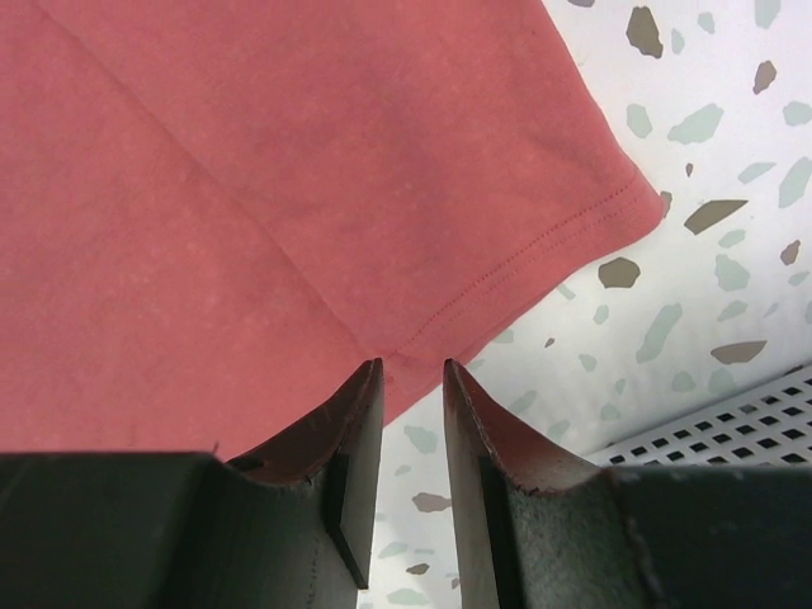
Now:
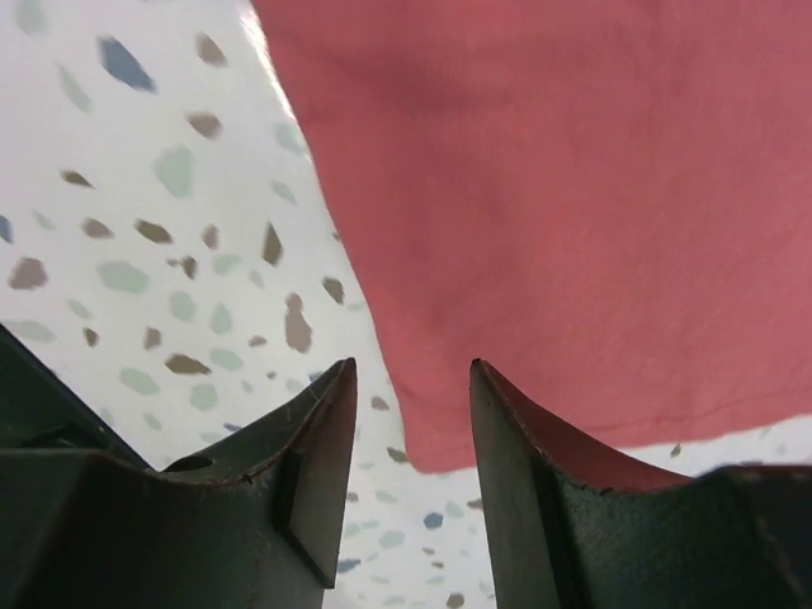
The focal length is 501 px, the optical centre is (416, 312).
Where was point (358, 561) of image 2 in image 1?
out of view
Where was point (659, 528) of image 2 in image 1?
on the gripper
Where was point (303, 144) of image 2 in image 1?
out of view
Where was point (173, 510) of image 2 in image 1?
on the gripper
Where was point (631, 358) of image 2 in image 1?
hidden
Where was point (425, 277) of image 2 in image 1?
out of view
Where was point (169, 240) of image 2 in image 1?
out of view
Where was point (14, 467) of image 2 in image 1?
on the gripper
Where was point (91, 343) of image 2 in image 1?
out of view
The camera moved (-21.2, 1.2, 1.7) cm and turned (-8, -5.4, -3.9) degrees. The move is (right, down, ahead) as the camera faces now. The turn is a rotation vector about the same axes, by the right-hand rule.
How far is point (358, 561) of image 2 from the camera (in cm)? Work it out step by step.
In image 1: out of view, so can't triangulate
Estimated depth ≈ 32.0 cm
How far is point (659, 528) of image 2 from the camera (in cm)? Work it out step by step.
In image 1: it moves with the camera, so can't triangulate
Estimated depth ≈ 4.2 cm
